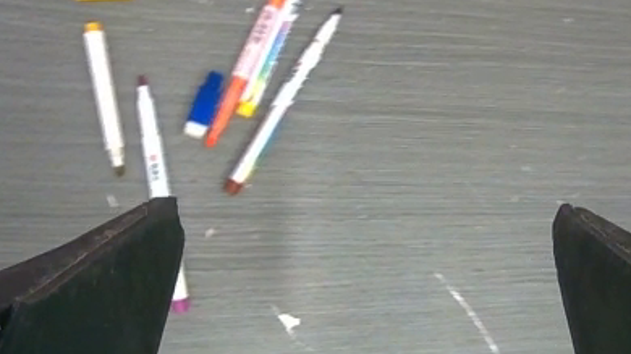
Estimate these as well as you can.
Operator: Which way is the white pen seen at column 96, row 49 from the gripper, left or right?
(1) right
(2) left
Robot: (2) left
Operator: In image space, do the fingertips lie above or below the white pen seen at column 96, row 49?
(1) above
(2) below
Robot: (2) below
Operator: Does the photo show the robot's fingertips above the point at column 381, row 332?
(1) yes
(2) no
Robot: (1) yes
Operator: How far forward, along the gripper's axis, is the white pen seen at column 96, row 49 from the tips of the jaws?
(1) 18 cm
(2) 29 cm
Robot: (1) 18 cm
